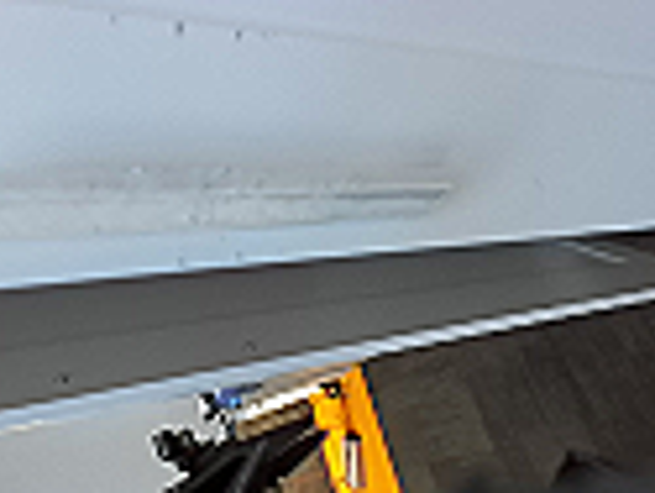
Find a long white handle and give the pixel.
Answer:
(180, 196)

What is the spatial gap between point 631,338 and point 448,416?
746mm

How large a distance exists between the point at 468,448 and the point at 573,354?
56.1cm

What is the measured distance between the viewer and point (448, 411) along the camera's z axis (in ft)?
5.170

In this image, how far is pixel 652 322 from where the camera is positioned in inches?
37.52

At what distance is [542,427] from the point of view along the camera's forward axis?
4.001 feet

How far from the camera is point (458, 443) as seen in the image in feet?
5.030

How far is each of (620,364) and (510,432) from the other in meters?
0.433

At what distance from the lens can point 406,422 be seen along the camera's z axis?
1.816 m

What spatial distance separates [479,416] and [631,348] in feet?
1.877

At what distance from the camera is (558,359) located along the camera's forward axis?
1.162 m

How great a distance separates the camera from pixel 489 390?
4.556 feet

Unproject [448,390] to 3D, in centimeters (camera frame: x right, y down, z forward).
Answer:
(41.7, 49.8, 156.9)

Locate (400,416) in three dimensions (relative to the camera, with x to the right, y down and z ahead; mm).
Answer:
(298, 692, 1846)

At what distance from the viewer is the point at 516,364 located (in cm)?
129.1
